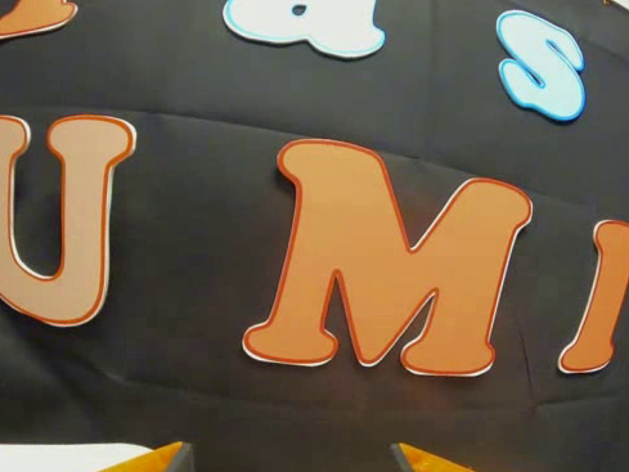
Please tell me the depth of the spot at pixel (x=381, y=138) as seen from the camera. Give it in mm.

about 544 mm

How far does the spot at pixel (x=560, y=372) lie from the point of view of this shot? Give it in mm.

about 572 mm

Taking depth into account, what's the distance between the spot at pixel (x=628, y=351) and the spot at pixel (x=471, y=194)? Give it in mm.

about 504 mm

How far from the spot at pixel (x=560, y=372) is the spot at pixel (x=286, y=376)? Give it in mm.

about 462 mm

